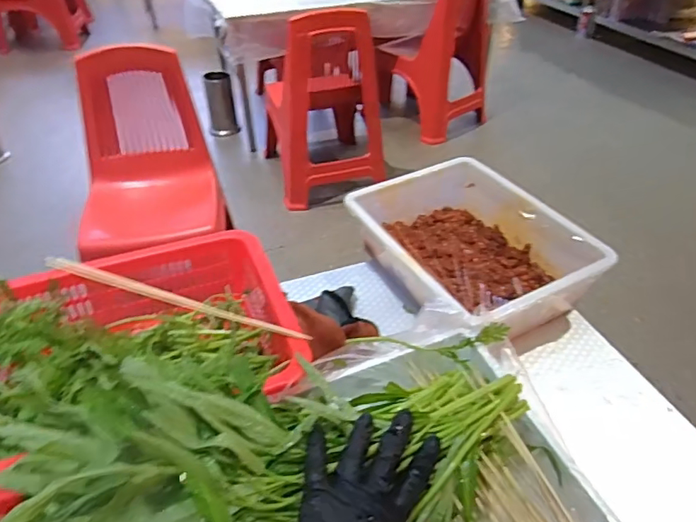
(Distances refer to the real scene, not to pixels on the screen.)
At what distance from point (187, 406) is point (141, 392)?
3.7 cm

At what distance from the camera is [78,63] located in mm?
1410

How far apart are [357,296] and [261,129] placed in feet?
6.203

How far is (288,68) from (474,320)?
147.8 cm

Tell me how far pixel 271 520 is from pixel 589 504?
26.6 cm

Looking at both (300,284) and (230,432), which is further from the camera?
(300,284)

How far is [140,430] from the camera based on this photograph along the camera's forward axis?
393 mm

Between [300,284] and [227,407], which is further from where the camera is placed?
[300,284]

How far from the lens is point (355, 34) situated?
1844 mm

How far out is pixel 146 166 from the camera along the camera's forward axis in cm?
156.7

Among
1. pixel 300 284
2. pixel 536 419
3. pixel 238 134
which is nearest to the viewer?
pixel 536 419

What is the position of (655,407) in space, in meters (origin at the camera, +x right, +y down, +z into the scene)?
(0.362, 0.173, 0.626)

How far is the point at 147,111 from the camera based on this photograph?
4.982 feet

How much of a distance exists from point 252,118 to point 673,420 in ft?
7.602

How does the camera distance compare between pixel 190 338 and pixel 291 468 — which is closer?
pixel 291 468

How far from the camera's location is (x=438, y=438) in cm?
44.4

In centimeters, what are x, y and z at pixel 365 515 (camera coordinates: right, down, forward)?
(1.3, 18.7, 39.1)

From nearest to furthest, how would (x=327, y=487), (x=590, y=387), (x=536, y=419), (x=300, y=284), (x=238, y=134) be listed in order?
(x=327, y=487) < (x=536, y=419) < (x=590, y=387) < (x=300, y=284) < (x=238, y=134)

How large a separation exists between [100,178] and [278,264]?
58.3 centimetres

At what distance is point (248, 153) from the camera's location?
2.592 meters

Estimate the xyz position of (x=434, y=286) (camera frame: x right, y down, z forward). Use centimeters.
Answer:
(10.5, 3.1, 64.5)

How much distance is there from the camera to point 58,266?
65.7 cm

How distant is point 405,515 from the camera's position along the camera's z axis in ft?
1.342
